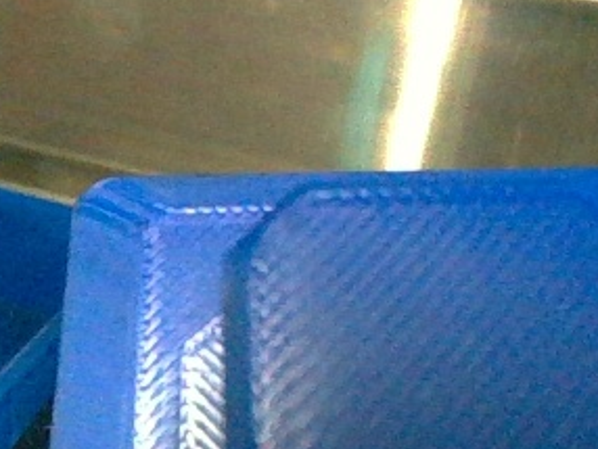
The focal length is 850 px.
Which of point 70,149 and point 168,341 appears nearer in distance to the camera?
point 168,341

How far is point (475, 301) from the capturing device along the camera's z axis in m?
0.07

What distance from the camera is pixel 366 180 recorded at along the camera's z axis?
0.07 meters

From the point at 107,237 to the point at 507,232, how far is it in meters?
0.03

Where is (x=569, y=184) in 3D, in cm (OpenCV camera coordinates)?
(2.2, -0.3, 6.9)

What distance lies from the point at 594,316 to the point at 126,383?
0.116ft

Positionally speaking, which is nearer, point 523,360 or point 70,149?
point 523,360

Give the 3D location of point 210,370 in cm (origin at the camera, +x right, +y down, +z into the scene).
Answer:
(-0.7, 1.1, 6.1)

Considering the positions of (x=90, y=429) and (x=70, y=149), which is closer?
(x=90, y=429)

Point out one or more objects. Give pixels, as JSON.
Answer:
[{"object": "steel rail", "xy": [197, 46]}]

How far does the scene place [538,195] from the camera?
0.07 meters

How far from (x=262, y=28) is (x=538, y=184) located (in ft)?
0.59

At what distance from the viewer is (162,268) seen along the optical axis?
0.06 metres

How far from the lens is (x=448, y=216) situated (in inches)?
2.63

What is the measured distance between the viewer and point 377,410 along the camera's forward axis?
62 mm

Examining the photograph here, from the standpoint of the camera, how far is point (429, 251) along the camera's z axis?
0.07 meters

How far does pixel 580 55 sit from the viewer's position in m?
0.22
